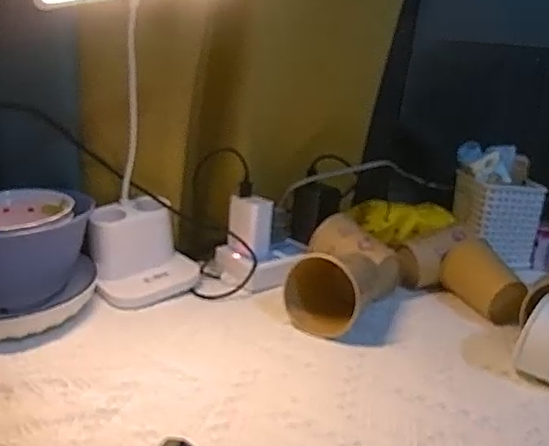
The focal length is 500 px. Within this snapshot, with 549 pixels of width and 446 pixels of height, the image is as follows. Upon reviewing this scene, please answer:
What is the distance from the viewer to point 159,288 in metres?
0.472

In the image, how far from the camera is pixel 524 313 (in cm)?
42.0

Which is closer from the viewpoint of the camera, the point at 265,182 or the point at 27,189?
the point at 27,189

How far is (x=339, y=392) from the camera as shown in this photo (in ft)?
1.143

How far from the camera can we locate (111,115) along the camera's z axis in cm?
47.5

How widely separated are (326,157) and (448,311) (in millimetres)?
219

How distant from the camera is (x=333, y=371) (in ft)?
1.233

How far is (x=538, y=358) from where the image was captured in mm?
341

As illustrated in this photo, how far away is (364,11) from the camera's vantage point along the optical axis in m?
0.534

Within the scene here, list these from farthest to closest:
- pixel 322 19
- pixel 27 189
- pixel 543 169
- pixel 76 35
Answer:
pixel 543 169 → pixel 322 19 → pixel 27 189 → pixel 76 35

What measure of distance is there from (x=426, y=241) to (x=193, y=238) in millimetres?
259

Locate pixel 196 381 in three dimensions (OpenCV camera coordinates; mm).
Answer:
(-60, 113, 351)

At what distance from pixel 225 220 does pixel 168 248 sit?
0.240ft

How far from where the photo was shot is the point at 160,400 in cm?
32.7

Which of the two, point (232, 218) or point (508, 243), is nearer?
point (232, 218)

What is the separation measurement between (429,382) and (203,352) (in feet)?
0.602

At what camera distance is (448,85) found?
704 mm

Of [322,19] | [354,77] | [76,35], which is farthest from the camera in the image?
[354,77]

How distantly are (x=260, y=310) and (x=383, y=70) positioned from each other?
0.367 metres

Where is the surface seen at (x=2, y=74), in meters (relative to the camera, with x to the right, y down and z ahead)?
(-0.290, -0.164, 0.448)

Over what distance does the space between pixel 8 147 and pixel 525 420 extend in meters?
0.550

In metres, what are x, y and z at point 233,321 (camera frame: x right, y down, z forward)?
(-0.038, 0.088, 0.447)

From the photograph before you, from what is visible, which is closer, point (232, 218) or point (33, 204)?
point (33, 204)
